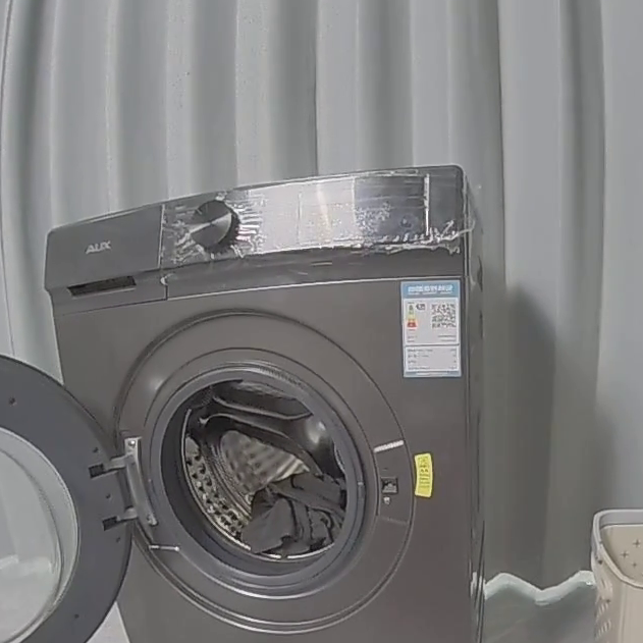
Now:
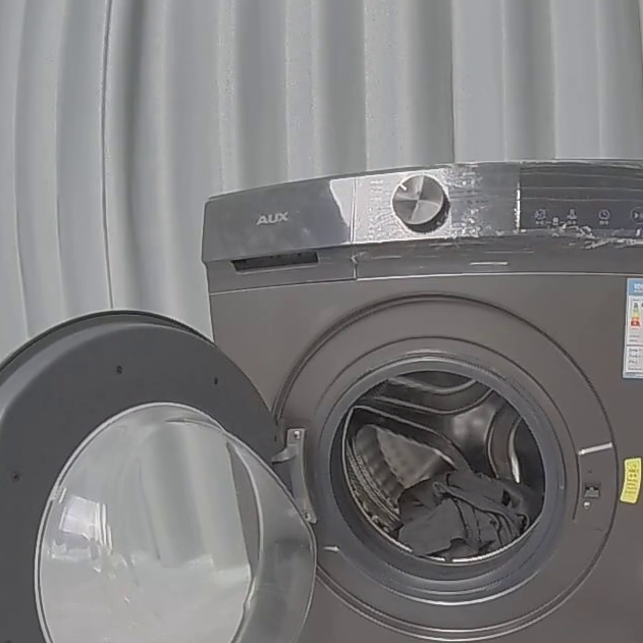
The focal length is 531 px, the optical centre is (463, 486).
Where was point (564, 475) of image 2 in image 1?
[362, 472]
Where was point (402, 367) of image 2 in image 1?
[213, 377]
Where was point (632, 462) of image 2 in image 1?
[422, 457]
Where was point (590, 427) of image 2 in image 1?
[381, 426]
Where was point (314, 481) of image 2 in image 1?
[150, 485]
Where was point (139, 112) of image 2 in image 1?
[32, 135]
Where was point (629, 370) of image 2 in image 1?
[409, 369]
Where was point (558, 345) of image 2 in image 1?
[344, 350]
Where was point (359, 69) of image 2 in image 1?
[229, 87]
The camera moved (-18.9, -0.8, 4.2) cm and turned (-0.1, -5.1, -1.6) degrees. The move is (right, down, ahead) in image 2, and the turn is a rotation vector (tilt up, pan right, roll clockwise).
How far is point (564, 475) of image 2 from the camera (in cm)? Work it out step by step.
In image 1: (362, 472)
Lens distortion: small
With the camera's turn undone = (362, 472) rotated by (0.1, 5.1, 1.6) degrees = (411, 469)
Disparity in x = 411 - 564 = -153 px
Pixels from centre = 411 - 463 = -52 px
Depth = (focal length × move right - pixels from centre × move ahead) / disparity = (531 × (-18.9) - (-52) × 4.2) / (-153) = (-10035.9 - (-218.4)) / (-153) = -9817.5 / (-153) = 64.2 cm
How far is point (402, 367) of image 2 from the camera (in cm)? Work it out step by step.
In image 1: (213, 377)
Lens distortion: too large to triangulate
Depth by eye ≈ 62.3 cm
